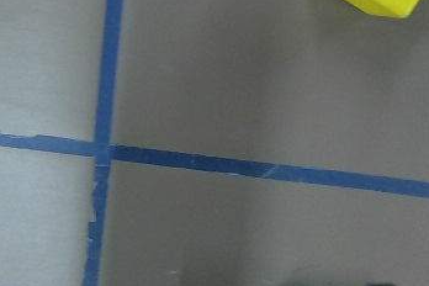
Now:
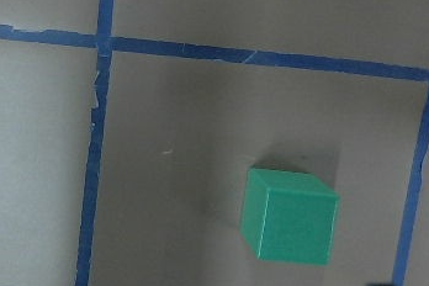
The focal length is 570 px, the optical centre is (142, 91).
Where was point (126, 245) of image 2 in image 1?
out of view
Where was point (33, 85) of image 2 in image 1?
[24, 195]
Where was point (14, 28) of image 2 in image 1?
[1, 133]
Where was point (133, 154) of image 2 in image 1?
[134, 273]
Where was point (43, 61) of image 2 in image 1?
[35, 169]
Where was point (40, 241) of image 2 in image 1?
out of view
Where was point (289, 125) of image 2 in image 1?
[314, 247]
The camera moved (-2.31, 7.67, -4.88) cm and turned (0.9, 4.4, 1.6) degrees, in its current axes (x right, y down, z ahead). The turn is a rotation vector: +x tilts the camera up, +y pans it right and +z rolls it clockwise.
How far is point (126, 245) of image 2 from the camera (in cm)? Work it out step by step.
Same point in image 1: out of view, so can't triangulate
Depth: about 41.7 cm
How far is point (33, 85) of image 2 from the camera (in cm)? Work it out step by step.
Same point in image 1: (24, 195)
Lens distortion: small
With the camera's turn undone = (24, 195) rotated by (-0.9, -4.4, -1.6) degrees = (-20, 210)
Shift in y = 210 - 85 = 125 px
Pixels from centre = 210 - 91 = 119 px
Depth = (focal length * move down - pixels from centre * move ahead) / shift = (570 * 7.67 - 119 * (-4.88)) / 125 = (4371.9 - (-580.72)) / 125 = 4952.62 / 125 = 39.6 cm
